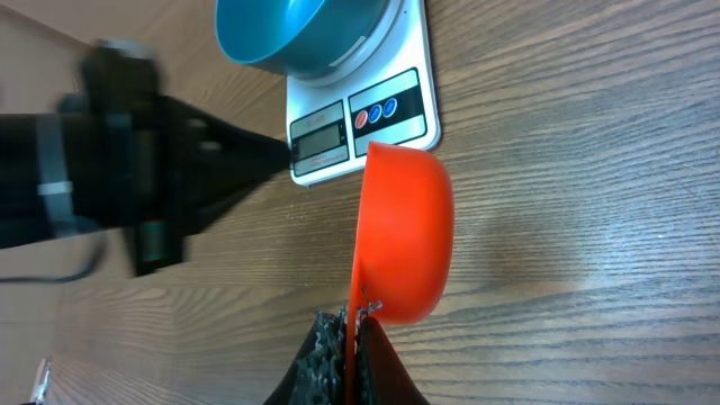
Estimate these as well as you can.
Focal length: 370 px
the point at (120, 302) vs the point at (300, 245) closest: The point at (300, 245).
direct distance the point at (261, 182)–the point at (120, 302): 512 millimetres.
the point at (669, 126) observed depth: 194 millimetres.
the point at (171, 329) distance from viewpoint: 469 millimetres.
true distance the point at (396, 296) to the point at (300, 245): 255 millimetres.
